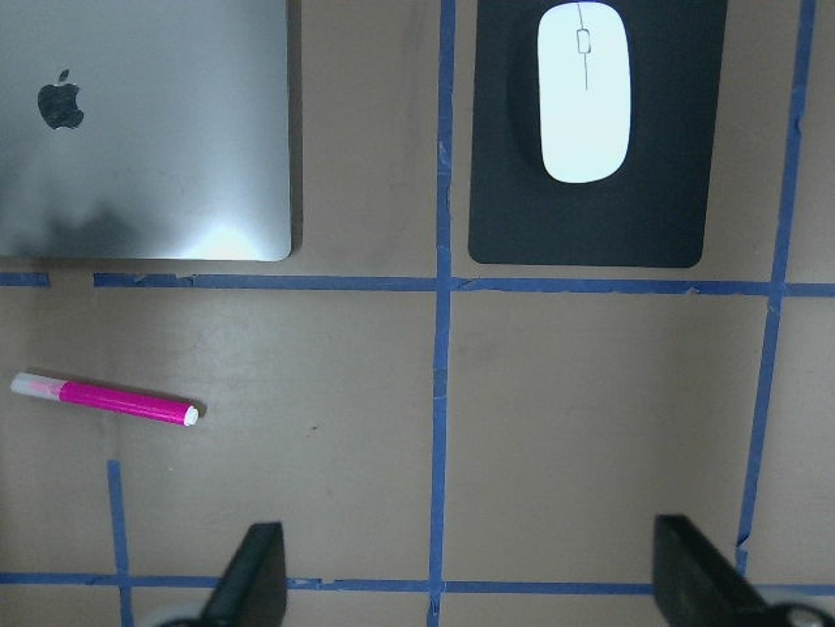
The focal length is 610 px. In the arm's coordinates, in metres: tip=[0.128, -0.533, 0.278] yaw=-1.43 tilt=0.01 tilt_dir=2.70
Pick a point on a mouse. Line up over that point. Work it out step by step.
Mouse: pixel (581, 35)
Going straight down, the gripper lands at: (440, 345)
Error right in the picture ≈ 0.091 m
Error up in the picture ≈ 0.202 m
Picture right, in the arm's axes = (cos(yaw), sin(yaw)) = (cos(-1.43), sin(-1.43)) = (0.140, -0.990)
Picture up, in the arm's axes = (-sin(yaw), cos(yaw)) = (0.990, 0.140)
Move = error right × picture right + error up × picture up = 0.091 × (0.140, -0.990) + 0.202 × (0.990, 0.140) = (0.213, -0.062) m
Target = tip + move = (0.128, -0.533) + (0.213, -0.062) = (0.341, -0.595) m
Distance to move = √(0.213² + (-0.062)²) = 0.222 m
Already lined up (within 0.02 m)? 0.222 ≥ 0.02, so no
